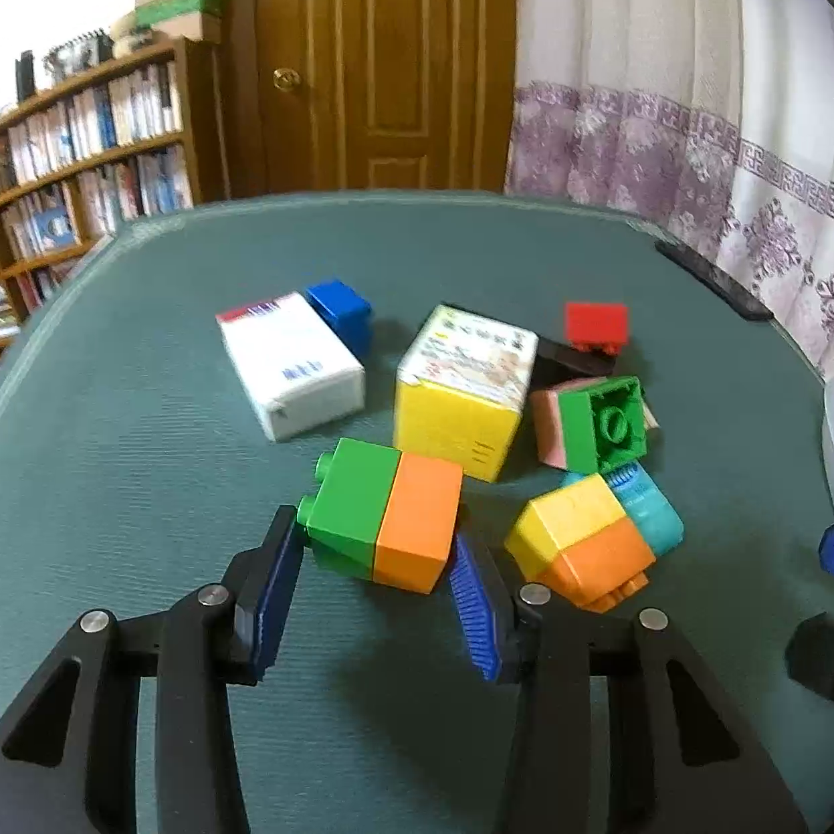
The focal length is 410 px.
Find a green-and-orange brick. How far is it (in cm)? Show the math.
Pixel: (390, 520)
Opposite edges: (305, 496), (452, 531)
Size in pixels = √((452 − 305)² + (531 − 496)²) = 151 px
True size ≈ 4.2 cm
Depth = focal length × true size / size in pixels = 410 × 4.2 / 151 = 11.4 cm
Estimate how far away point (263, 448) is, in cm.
17.8
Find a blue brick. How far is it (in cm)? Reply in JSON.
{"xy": [340, 313], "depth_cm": 19.6}
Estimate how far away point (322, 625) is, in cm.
12.3
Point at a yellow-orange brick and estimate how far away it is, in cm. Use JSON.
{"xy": [575, 534], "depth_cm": 11.3}
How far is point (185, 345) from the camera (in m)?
0.235
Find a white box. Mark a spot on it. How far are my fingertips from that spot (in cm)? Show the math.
Where the fingertips would meet: pixel (368, 518), depth ≈ 13.1 cm
White box: pixel (293, 366), depth ≈ 17.5 cm
Forward = object depth − fingertip depth = 17.5 − 13.1 = 4.4 cm
Right of the fingertips ≈ -3.3 cm
Down from the fingertips ≈ -5.4 cm
Total distance = √(forward² + right² + down²) = √(4.4² + (-3.3)² + (-5.4)²) = 7.7 cm
